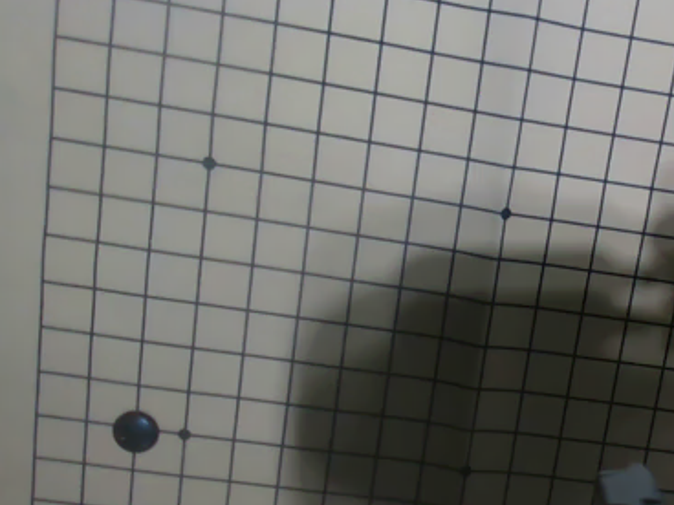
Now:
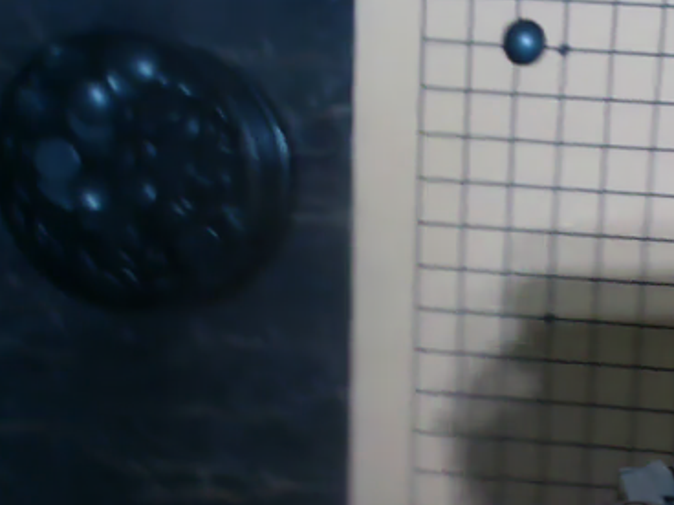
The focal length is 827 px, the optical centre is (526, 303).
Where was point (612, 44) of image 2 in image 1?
out of view
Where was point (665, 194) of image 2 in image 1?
[345, 34]
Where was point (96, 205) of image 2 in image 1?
out of view
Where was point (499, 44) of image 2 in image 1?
out of view
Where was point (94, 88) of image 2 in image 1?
out of view
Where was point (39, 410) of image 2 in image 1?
out of view
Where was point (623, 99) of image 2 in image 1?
out of view
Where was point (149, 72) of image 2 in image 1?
out of view
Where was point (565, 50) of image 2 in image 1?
out of view
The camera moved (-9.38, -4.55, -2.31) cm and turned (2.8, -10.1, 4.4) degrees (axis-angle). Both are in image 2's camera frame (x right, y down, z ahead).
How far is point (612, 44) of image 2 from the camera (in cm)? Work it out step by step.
In image 1: out of view, so can't triangulate
Depth ≈ 41.0 cm
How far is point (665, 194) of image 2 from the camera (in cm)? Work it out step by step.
In image 1: (345, 34)
Lens distortion: small
Without the rotation = (345, 34) rotated by (-2.8, 10.1, -4.4) degrees = (477, 93)
Disparity in x = 477 - 665 = -188 px
Pixels from centre = 477 - 526 = -49 px
Depth = (focal length × move right - pixels from centre × move ahead) / disparity = (827 × (-9.38) - (-49) × (-2.31)) / (-188) = (-7757.26 - 113.19) / (-188) = -7870.45 / (-188) = 41.9 cm
